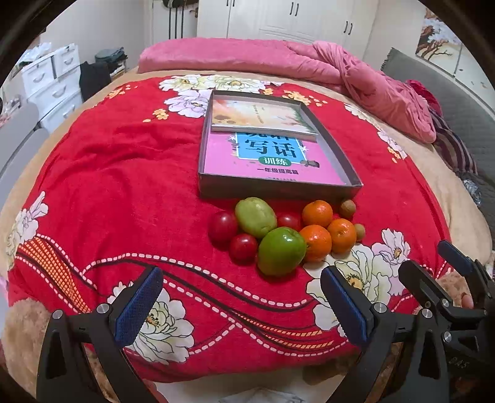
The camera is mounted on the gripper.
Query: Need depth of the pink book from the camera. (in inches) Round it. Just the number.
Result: 11
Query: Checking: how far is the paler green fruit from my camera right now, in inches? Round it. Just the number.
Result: 8
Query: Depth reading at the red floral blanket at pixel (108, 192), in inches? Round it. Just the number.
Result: 8
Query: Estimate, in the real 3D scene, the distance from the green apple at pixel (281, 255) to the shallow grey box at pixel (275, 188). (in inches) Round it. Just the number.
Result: 3
